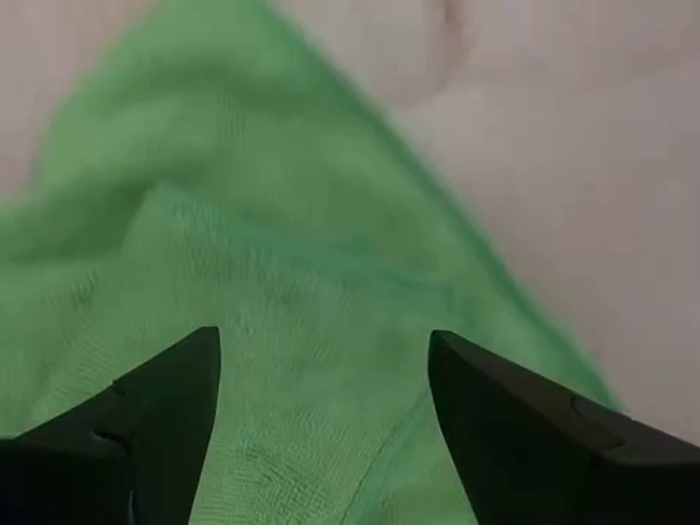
<question>How far should I advance the hand so its fingertips are level with the green towel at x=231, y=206 in inches?</question>
<answer>1.6 inches</answer>
<question>Which way, and how far, should the hand shift sideways to be centered on the green towel in inches?</question>
<answer>left: 1.0 inches</answer>
<question>From the camera's perspective on the wrist, up or down to point at the green towel?</question>
<answer>up</answer>
